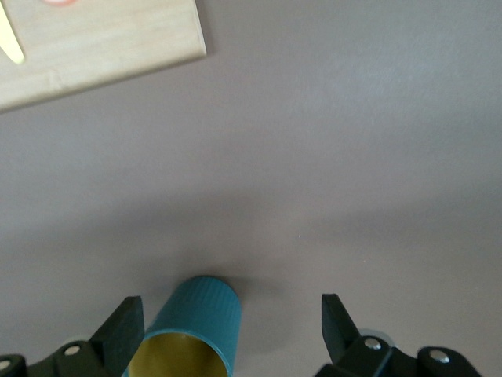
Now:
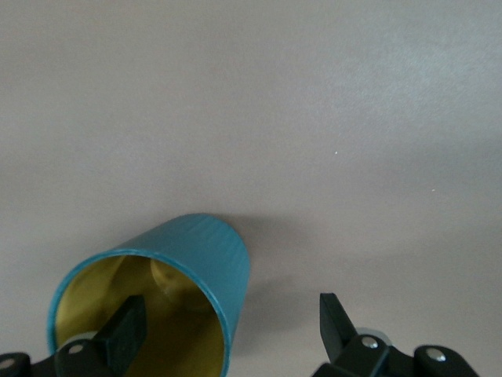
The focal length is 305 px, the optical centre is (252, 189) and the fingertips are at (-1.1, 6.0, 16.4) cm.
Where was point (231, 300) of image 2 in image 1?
[228, 342]
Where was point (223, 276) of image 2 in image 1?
[220, 326]
